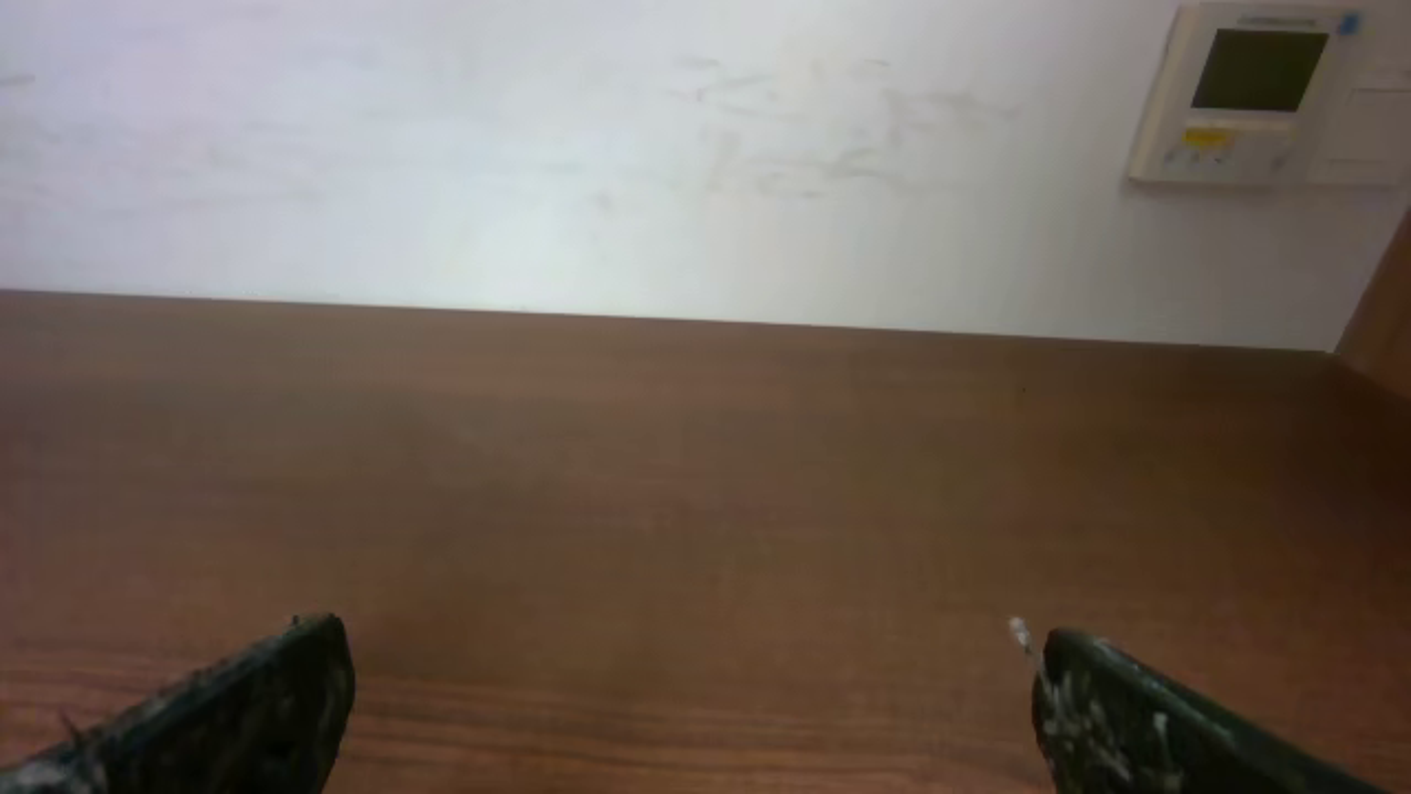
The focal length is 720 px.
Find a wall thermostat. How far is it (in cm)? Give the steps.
Position in the image: (1251, 80)
Edge pixels: (1153, 89), (1336, 99)
Apparent size = √((1336 − 1153)² + (99 − 89)²) = 183 px
True size ≈ 14.5 cm
Depth = focal length × true size / apparent size = 720 × 14.5 / 183 = 57.0 cm
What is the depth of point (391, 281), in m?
0.619
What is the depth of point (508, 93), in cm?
54.8
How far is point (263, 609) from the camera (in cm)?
31.8
